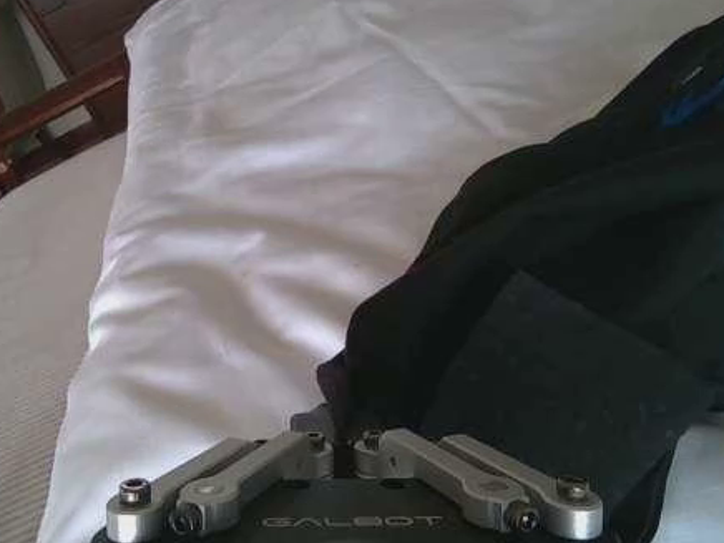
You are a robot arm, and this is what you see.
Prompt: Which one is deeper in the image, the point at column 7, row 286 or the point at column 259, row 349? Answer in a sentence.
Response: Of the point at column 259, row 349 and the point at column 7, row 286, the more distant from the viewpoint is the point at column 7, row 286.

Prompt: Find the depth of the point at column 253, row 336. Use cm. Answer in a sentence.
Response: Along the camera's viewing axis, the point at column 253, row 336 is 32.5 cm out.

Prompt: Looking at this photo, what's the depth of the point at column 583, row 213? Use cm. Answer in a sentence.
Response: In this image, the depth of the point at column 583, row 213 is roughly 23.9 cm.

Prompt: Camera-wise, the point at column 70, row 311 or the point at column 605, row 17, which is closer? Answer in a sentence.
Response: Comparing the point at column 70, row 311 and the point at column 605, row 17, the smaller distance from the camera belongs to the point at column 605, row 17.

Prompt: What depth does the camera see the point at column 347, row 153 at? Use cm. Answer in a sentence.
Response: The range from the camera to the point at column 347, row 153 is 44.9 cm.

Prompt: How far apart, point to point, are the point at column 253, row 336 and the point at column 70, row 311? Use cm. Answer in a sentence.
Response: The distance from the point at column 253, row 336 to the point at column 70, row 311 is 59.1 cm.

